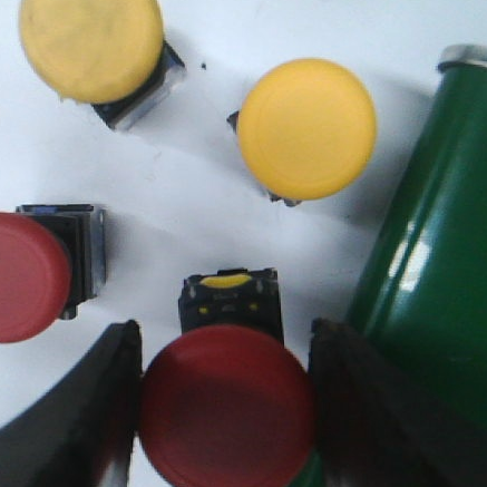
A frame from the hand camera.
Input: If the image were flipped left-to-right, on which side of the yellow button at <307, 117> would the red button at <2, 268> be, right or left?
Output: right
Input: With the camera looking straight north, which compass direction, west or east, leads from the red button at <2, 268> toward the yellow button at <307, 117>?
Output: east
